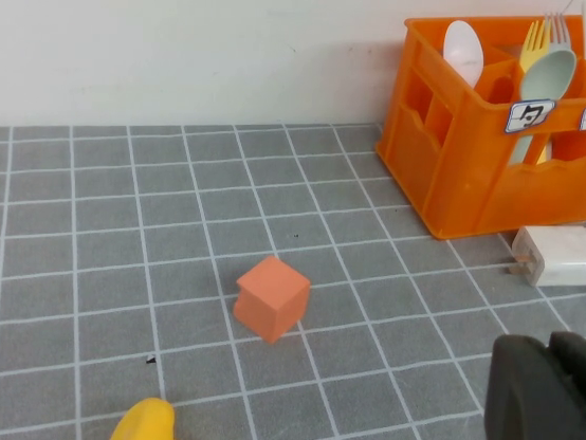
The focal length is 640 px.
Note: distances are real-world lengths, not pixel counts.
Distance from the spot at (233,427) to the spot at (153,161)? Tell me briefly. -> approx 28.7 centimeters
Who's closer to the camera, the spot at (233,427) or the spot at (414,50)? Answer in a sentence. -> That's the spot at (233,427).
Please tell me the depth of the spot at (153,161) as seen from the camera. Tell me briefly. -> Around 59.7 centimeters.
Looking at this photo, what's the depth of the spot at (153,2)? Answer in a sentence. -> It's roughly 56.7 centimeters from the lens.
